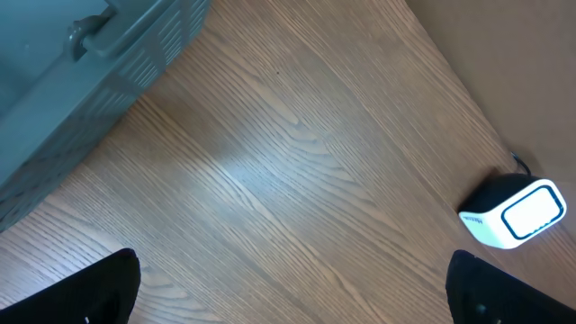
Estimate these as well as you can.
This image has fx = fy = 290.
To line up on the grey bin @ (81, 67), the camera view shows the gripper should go up.
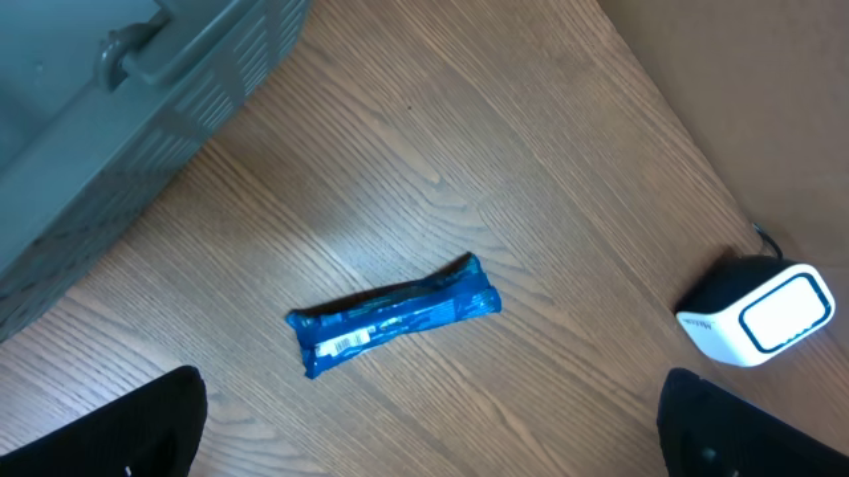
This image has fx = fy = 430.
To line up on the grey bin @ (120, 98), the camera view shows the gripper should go up.
